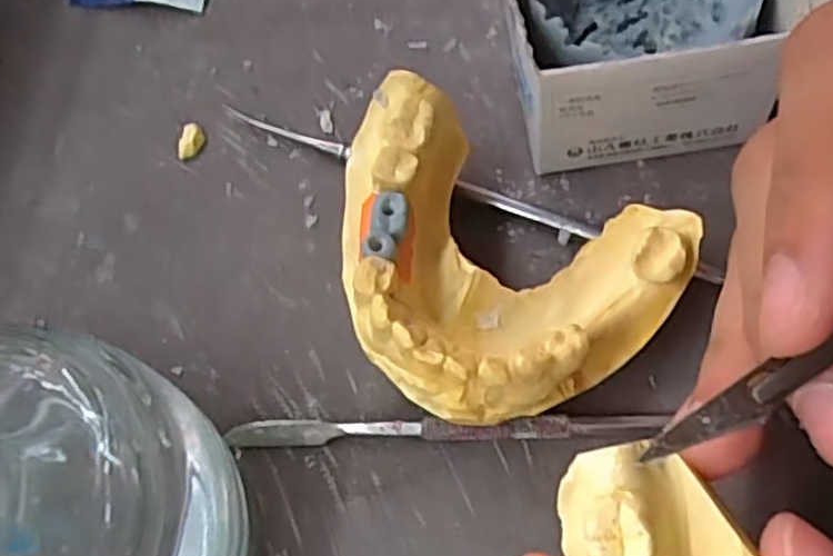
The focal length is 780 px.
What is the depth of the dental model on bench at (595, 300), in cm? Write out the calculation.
Endpoints: (349, 149), (673, 312)
Real span ≈ 7.4 cm
Span in pixels = √((673 − 349)² + (312 − 149)²) = 363 px
Distance = focal length × real span ÷ span in pixels = 780 × 7.4 ÷ 363 = 15.9 cm
